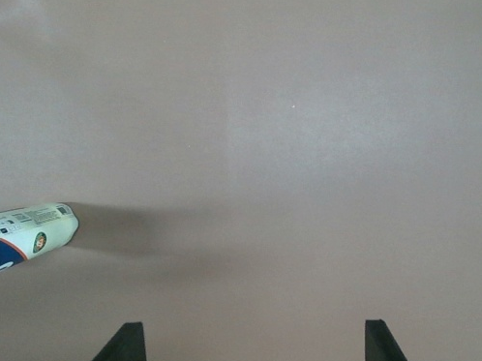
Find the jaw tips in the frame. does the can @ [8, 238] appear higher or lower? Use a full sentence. The can @ [8, 238] is higher in the frame.
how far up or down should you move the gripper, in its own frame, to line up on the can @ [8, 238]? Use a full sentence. The up/down offset of the can @ [8, 238] from the tool axis, in the gripper's frame, is 1.1 in down.
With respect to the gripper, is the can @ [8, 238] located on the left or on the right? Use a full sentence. From the hand's current position, the can @ [8, 238] is to the left.
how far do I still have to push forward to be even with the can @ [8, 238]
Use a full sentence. Along the gripper's pointing direction, the can @ [8, 238] lies ahead of the fingertips by 10.8 in.
